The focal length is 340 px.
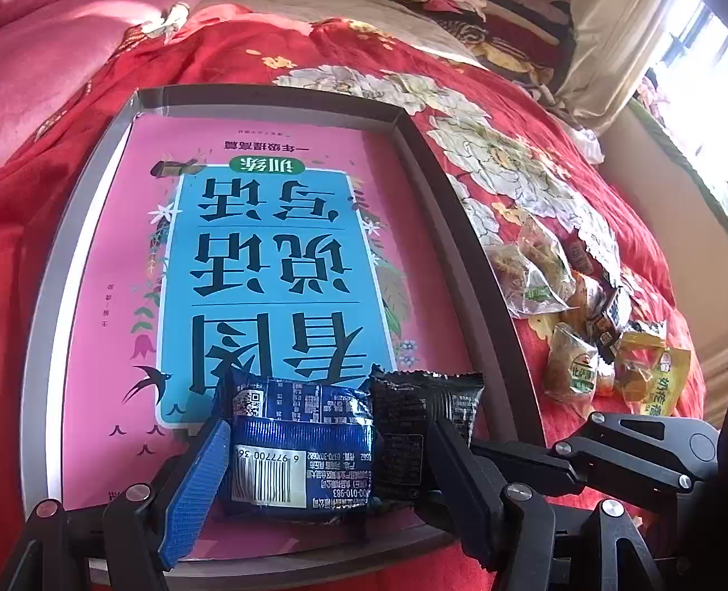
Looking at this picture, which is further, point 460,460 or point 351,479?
point 351,479

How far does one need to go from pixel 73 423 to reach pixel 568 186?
484 millimetres

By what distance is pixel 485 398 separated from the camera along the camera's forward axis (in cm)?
17.5

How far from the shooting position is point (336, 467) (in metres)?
0.11

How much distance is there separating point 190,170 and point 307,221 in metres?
0.09

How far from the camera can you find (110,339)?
12.7 cm

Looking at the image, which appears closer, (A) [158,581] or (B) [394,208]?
(A) [158,581]

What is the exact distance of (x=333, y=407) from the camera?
0.416ft

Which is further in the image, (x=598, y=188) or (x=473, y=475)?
(x=598, y=188)

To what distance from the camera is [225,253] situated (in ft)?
0.56

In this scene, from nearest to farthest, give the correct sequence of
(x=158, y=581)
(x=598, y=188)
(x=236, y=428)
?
(x=158, y=581) → (x=236, y=428) → (x=598, y=188)

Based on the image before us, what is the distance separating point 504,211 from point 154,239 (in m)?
0.27

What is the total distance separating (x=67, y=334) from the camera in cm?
11.7

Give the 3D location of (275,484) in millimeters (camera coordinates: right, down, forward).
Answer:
(-29, 64, 102)

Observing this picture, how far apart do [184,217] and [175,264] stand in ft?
0.11

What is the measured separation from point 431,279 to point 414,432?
10.6 cm

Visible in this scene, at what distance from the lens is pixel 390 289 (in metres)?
0.19

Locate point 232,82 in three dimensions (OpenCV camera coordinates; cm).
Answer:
(-11.9, -21.1, 26.9)

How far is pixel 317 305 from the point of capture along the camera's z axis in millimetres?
173

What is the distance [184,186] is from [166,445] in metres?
0.15

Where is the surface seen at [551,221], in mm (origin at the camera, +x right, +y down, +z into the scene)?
(179, -74, 289)

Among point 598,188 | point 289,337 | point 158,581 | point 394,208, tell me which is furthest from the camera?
point 598,188

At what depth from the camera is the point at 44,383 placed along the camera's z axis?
9.2 cm
